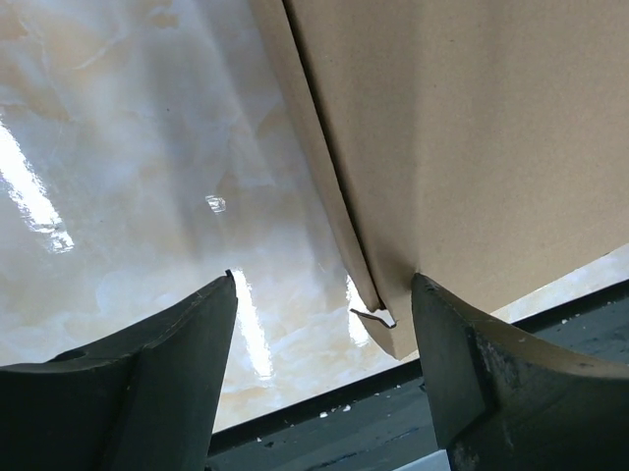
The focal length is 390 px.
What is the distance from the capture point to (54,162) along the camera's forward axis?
12.4 cm

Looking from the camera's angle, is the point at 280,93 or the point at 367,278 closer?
the point at 280,93

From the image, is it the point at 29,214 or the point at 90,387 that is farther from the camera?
the point at 29,214

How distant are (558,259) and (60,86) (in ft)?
0.681

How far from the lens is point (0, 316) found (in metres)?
0.146

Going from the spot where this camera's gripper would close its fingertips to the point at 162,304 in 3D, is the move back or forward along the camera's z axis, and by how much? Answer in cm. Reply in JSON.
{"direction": "forward", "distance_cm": 1.9}

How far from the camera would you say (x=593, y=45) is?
5.52 inches

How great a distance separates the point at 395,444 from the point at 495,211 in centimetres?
23.3

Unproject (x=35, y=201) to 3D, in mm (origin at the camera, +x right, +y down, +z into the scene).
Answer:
(-96, -12, 128)

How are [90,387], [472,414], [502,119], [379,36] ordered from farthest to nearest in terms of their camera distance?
[502,119] → [379,36] → [472,414] → [90,387]

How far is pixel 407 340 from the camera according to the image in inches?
6.78

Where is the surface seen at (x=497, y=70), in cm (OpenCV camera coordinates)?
(6.3, -5.8, 13.4)

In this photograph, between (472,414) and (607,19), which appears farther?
(607,19)

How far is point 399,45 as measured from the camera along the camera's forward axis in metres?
0.121

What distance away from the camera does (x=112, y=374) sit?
64 millimetres

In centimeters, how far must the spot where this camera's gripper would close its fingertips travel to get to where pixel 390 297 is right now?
3.1

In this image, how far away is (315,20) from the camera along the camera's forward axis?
0.113m

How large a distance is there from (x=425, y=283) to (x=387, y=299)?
0.030 metres

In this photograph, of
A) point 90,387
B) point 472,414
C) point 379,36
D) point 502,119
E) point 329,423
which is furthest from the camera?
point 329,423

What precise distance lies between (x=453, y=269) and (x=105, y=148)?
0.140 m

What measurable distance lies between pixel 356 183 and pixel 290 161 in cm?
3.1

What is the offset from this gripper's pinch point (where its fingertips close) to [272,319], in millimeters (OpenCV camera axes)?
(-25, 23, 46)

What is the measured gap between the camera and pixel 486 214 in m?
0.156

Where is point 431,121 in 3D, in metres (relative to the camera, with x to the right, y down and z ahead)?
(0.040, -0.040, 0.135)

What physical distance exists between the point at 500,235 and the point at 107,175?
0.155 metres

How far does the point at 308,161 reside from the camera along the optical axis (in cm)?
15.4

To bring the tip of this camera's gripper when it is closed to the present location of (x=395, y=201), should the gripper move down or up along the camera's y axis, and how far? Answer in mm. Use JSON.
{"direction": "up", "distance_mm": 32}
